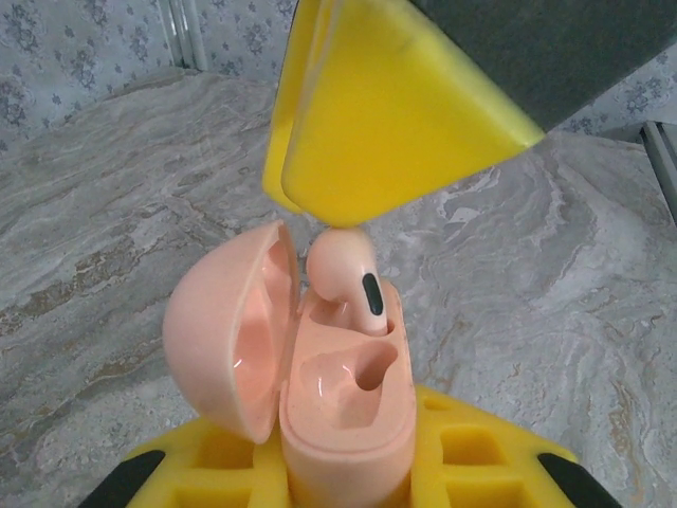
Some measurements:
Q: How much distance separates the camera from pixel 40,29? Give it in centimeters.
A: 49.2
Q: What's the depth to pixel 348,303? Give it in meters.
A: 0.077
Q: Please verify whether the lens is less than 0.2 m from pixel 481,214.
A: no
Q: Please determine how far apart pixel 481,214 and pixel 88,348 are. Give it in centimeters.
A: 35.1
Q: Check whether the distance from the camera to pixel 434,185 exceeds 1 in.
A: yes
